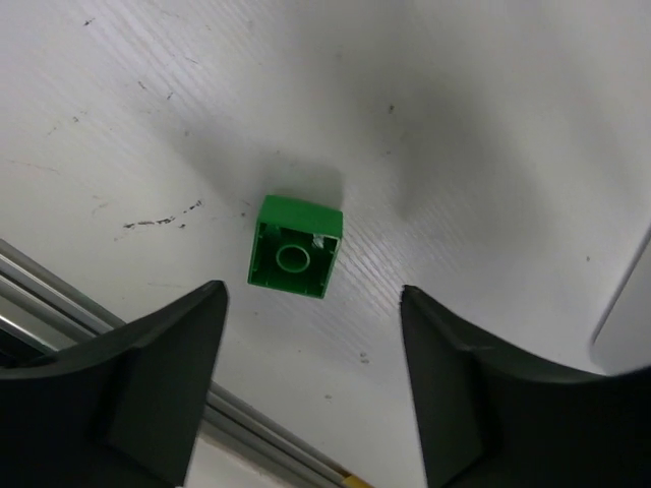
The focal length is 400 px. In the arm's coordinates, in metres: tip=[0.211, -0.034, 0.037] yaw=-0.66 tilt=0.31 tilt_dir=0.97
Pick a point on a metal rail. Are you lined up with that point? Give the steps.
Metal rail: pixel (61, 295)
Where the gripper would land: (311, 271)
Offset right in the picture ≈ -0.129 m
Offset up in the picture ≈ -0.036 m
Picture right, in the arm's axes = (cos(yaw), sin(yaw)) = (cos(-0.66), sin(-0.66)) = (0.790, -0.613)
Picture up, in the arm's axes = (-sin(yaw), cos(yaw)) = (0.613, 0.790)
Move = offset right × picture right + offset up × picture up = -0.129 × (0.790, -0.613) + (-0.036) × (0.613, 0.790) = (-0.124, 0.051) m
New position = tip + move = (0.211, -0.034) + (-0.124, 0.051) = (0.087, 0.017) m
Distance to move = √((-0.124)² + 0.051²) = 0.134 m
Lined up (within 0.02 m)? 0.134 ≥ 0.02, so no
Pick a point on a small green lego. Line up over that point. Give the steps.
Small green lego: pixel (296, 260)
Where the gripper would land: (311, 271)
Offset right in the picture ≈ -0.006 m
Offset up in the picture ≈ 0.004 m
Picture right, in the arm's axes = (cos(yaw), sin(yaw)) = (cos(-0.66), sin(-0.66)) = (0.790, -0.613)
Picture up, in the arm's axes = (-sin(yaw), cos(yaw)) = (0.613, 0.790)
Move = offset right × picture right + offset up × picture up = -0.006 × (0.790, -0.613) + 0.004 × (0.613, 0.790) = (-0.002, 0.007) m
New position = tip + move = (0.211, -0.034) + (-0.002, 0.007) = (0.209, -0.027) m
Distance to move = √((-0.002)² + 0.007²) = 0.007 m
Lined up already (within 0.02 m)? 0.007 < 0.02, so yes
